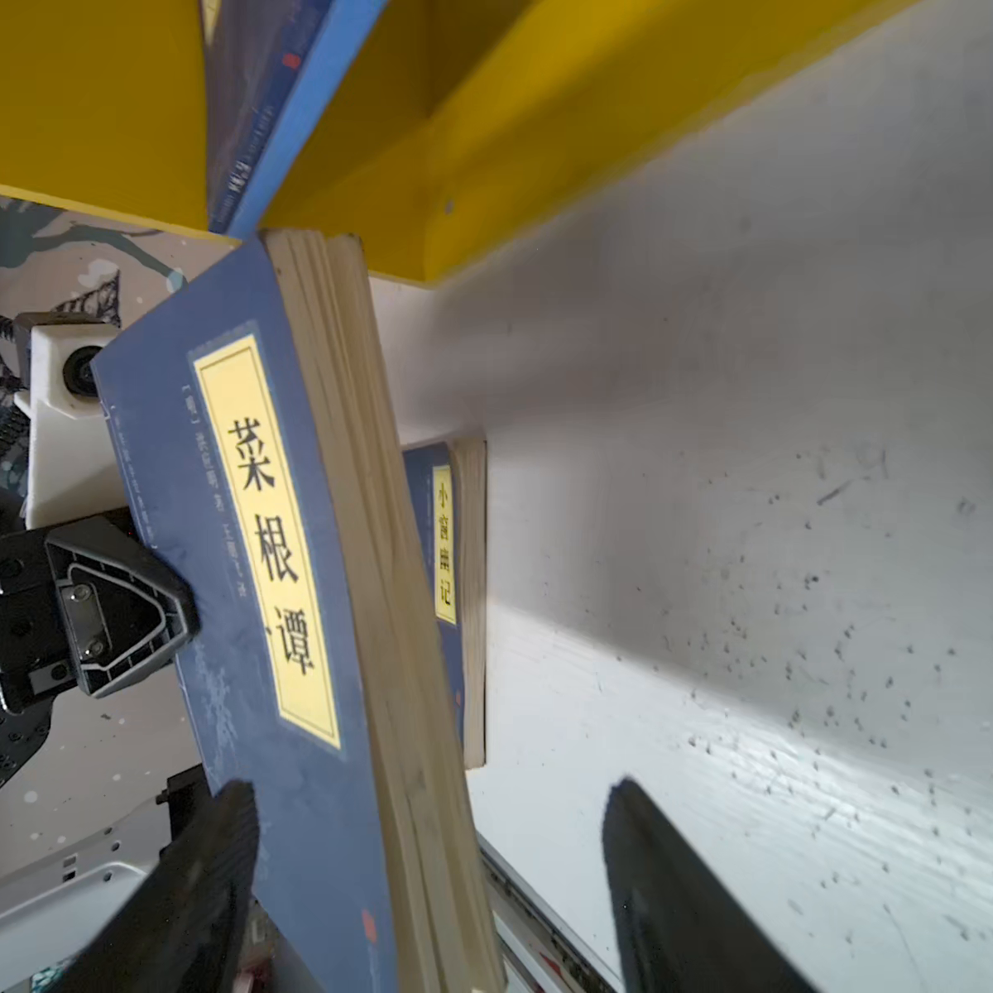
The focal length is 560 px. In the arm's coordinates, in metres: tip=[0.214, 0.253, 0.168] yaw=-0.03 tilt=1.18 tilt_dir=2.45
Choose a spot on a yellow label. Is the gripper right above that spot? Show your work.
Yellow label: at (232, 374)
Where the gripper would land: (878, 705)
Error right in the image ≈ -0.042 m
Error up in the image ≈ 0.080 m
Image right, in the arm's axes = (cos(yaw), sin(yaw)) = (cos(-0.03), sin(-0.03)) = (1.000, -0.030)
Image up, in the arm's axes = (-sin(yaw), cos(yaw)) = (0.030, 1.000)
Move = error right × image right + error up × image up = -0.042 × (1.000, -0.030) + 0.080 × (0.030, 1.000) = (-0.040, 0.081) m
New position = tip + move = (0.214, 0.253) + (-0.040, 0.081) = (0.174, 0.334) m
Length of the move = √((-0.040)² + 0.081²) = 0.090 m
Lined up (within 0.02 m)? 0.090 ≥ 0.02, so no
